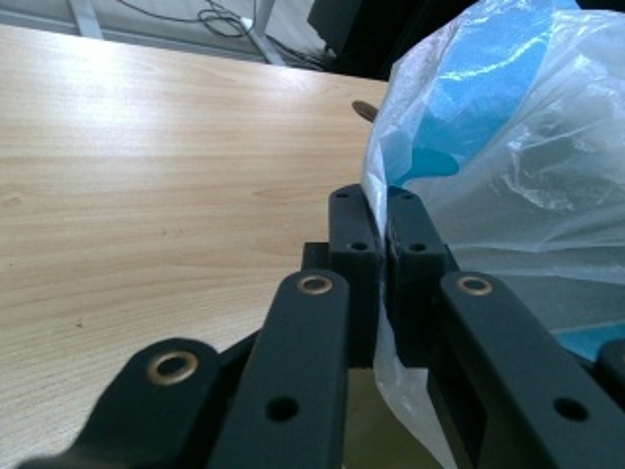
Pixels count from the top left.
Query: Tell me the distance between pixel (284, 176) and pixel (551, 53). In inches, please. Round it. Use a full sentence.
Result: The distance from pixel (284, 176) to pixel (551, 53) is 10 inches.
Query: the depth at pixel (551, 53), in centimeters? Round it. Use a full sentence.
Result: Relative to the camera, pixel (551, 53) sits at a depth of 14 centimeters.
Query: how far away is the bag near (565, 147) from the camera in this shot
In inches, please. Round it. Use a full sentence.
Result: The range from the camera to the bag near (565, 147) is 5 inches.
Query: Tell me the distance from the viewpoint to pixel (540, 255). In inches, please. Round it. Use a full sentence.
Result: Pixel (540, 255) lies at roughly 6 inches from the camera.
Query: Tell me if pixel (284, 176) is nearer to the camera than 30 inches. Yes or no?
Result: yes
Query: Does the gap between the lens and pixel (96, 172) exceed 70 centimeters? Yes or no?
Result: no
